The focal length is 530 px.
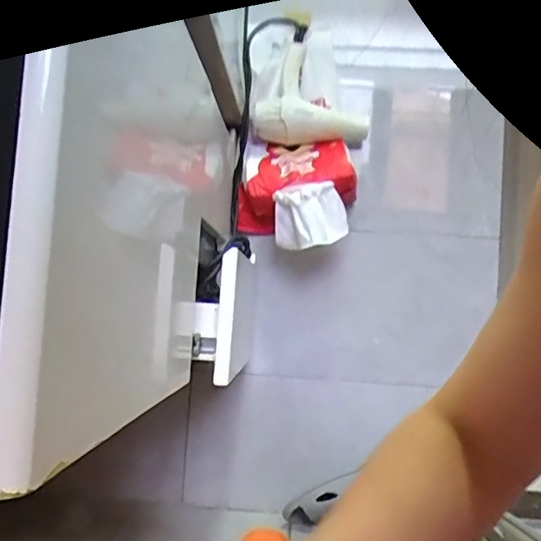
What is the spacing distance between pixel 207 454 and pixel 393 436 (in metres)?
0.72

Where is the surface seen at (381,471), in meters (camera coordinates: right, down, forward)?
(0.070, 0.127, 0.333)

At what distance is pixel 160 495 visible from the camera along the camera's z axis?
1.07m

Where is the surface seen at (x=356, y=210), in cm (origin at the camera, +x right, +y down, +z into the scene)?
(17.9, -12.4, 109.8)

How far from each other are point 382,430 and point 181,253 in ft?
1.76

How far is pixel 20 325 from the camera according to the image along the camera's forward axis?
29.1 cm

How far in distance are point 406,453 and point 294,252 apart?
748 mm

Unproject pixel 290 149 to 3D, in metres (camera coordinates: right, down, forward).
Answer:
(0.042, -0.259, 1.128)

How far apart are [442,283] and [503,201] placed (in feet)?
0.70

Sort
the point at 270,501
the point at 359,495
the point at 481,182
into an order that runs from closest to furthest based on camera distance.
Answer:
the point at 359,495, the point at 270,501, the point at 481,182

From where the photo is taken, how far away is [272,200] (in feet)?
3.39

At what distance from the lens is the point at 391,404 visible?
1044mm

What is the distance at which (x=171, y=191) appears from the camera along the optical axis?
1151 millimetres

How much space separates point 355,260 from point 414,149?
0.27 m

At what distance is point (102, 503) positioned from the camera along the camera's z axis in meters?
0.93

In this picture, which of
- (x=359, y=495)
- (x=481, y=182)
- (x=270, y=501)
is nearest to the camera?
(x=359, y=495)

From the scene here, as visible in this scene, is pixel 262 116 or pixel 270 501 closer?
pixel 270 501

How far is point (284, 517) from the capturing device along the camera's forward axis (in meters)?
0.98

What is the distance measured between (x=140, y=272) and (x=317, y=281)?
1.187 feet

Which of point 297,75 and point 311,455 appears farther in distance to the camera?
point 297,75

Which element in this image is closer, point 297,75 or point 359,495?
point 359,495

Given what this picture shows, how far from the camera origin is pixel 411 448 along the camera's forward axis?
0.34 meters

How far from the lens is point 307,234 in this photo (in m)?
0.97
